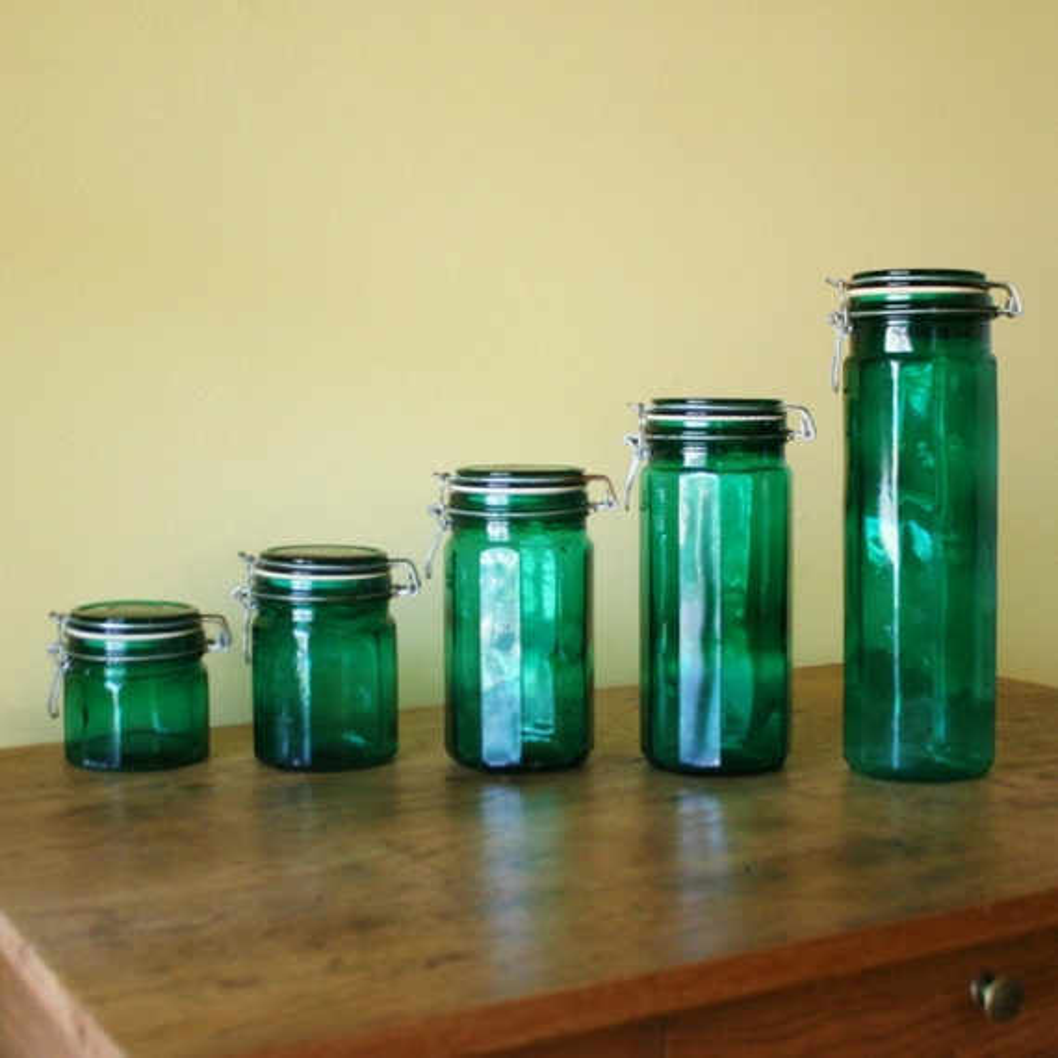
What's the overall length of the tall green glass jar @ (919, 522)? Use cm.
33.9 centimetres.
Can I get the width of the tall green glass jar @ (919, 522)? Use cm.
My estimate is 9.9 centimetres.
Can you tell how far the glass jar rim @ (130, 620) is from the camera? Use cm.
The glass jar rim @ (130, 620) sits about 170.6 centimetres away.
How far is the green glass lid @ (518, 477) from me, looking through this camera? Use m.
1.722 metres or so.
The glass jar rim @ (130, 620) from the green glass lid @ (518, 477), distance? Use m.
My estimate is 0.278 metres.
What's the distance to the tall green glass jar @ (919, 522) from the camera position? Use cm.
It's about 169.1 centimetres away.
